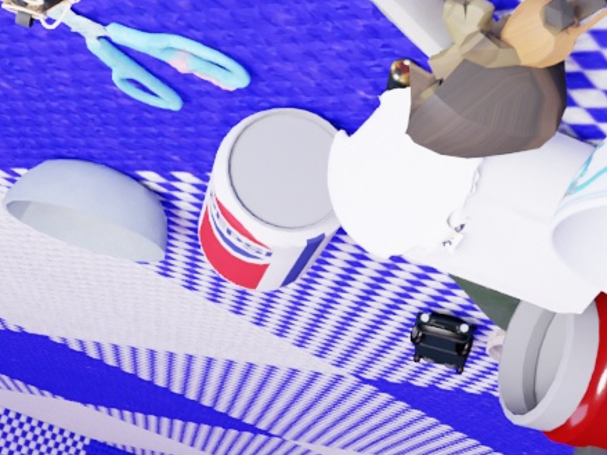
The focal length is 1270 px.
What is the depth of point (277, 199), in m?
0.631
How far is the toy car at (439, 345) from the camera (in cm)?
94.5
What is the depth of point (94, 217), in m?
0.802
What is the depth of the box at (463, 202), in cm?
54.1
